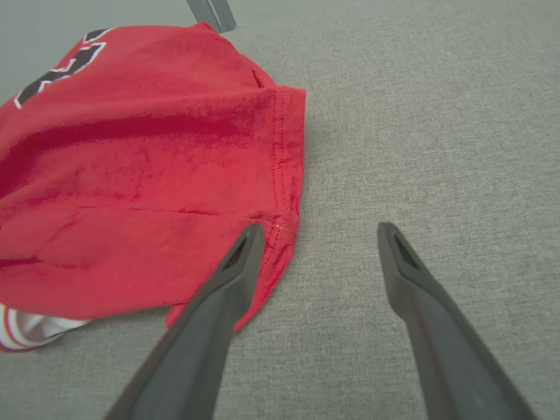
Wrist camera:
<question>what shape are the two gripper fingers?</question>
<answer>long, tapering to narrow tips</answer>
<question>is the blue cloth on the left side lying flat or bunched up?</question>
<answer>The cloth on the left is red, not blue, and it's loosely bunched up.</answer>
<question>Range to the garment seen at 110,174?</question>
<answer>Its depth is about 16.5 centimeters.</answer>
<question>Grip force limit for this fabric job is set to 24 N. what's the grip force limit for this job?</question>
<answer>The grip force limit is 24 N.</answer>
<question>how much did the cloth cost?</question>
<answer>can't tell from a photo</answer>
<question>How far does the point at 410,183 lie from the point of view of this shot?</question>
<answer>Looks like 16.2 centimeters.</answer>
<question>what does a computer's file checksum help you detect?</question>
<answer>It helps detect whether a file's data has been changed or corrupted.</answer>
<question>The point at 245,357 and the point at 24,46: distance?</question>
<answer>It comes to 90.5 centimeters.</answer>
